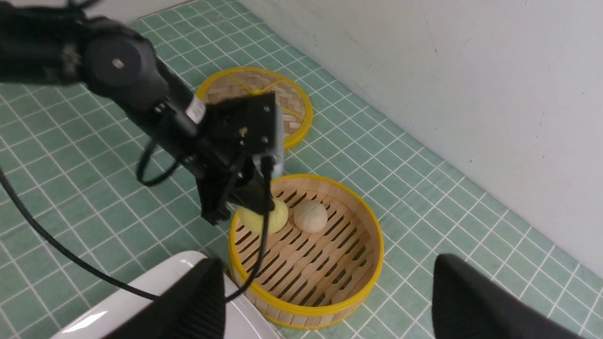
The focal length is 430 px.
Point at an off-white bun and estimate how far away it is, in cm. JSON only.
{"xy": [310, 217], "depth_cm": 63.5}
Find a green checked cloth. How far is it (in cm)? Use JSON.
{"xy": [71, 188], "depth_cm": 66.6}
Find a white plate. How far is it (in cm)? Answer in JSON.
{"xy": [110, 317], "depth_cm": 55.0}
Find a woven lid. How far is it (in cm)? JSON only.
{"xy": [296, 103], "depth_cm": 83.8}
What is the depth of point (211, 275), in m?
0.103
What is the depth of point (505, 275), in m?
0.701
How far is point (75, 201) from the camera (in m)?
0.653
